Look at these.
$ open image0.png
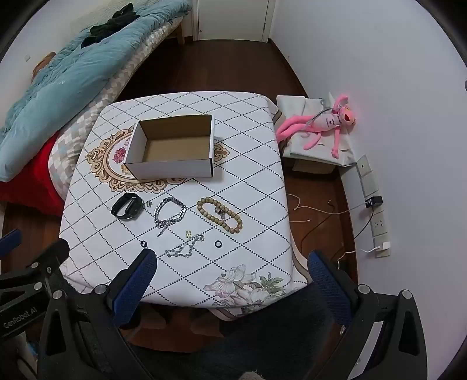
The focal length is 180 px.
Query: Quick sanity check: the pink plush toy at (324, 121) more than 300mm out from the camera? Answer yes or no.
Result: yes
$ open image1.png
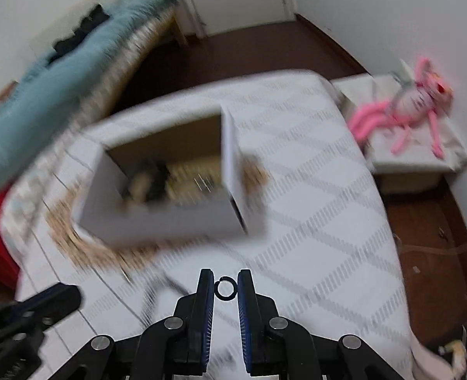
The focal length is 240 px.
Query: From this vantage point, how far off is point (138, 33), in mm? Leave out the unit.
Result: 978
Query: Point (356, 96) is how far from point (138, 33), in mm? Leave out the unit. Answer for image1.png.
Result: 1061
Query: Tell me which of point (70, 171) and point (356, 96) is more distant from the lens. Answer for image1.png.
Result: point (356, 96)
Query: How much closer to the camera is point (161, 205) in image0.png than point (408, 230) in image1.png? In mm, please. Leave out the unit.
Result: 236
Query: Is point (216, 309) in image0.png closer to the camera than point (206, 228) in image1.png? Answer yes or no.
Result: no
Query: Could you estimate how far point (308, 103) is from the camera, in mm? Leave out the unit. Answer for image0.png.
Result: 802
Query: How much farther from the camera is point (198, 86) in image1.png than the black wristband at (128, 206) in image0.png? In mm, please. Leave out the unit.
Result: 998
